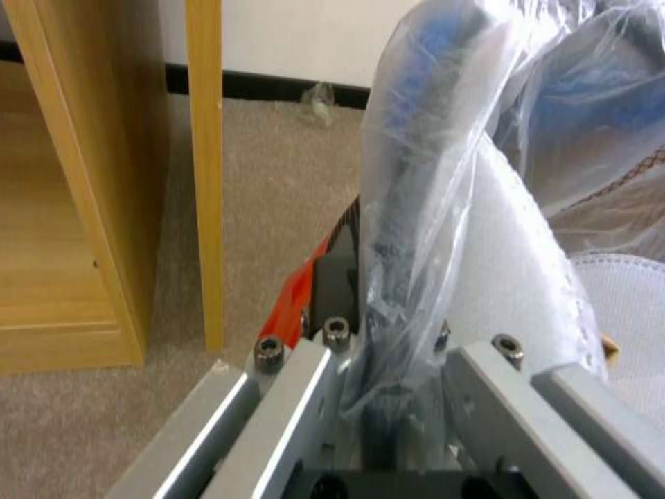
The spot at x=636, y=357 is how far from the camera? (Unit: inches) 6.9
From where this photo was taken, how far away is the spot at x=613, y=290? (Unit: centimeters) 18.7
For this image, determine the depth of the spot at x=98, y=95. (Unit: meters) 0.296
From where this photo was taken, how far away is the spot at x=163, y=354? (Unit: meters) 0.498
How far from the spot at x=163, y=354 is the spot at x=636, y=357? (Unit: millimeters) 525
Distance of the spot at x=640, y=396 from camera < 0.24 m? Yes
